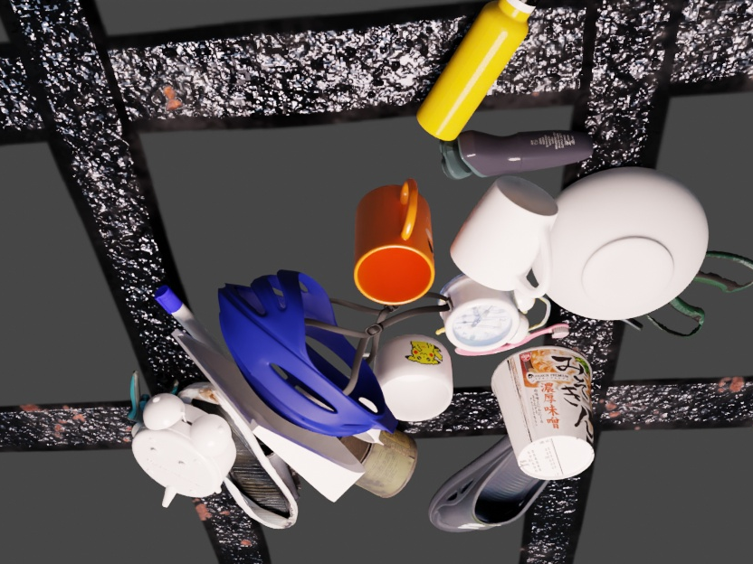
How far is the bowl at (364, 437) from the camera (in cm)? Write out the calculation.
Opposite edges: (302, 391), (380, 443)
Real size: about 11.6 cm
Apparent size = sqrt((380 - 302)^2 + (443 - 391)^2) = 94 px
Focal length: about 830 px
Distance = focal length * real size / apparent size = 830 * 11.6 / 94 = 102.4 cm
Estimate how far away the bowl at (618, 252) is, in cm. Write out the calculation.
Opposite edges: (549, 243), (708, 243)
Real size: about 16.0 cm
Apparent size = 708 - 549 = 159 px
Distance = focal length * real size / apparent size = 830 * 16.0 / 159 = 83.5 cm
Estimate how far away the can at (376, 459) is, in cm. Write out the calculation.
Opposite edges: (341, 442), (415, 442)
Real size: about 9.7 cm
Apparent size = 415 - 341 = 74 px
Distance = focal length * real size / apparent size = 830 * 9.7 / 74 = 108.8 cm
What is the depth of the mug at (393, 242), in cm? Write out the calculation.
Opposite edges: (387, 185), (396, 306)
Real size: about 11.9 cm
Apparent size = sqrt((396 - 387)^2 + (306 - 185)^2) = 121 px
Distance = focal length * real size / apparent size = 830 * 11.9 / 121 = 81.6 cm
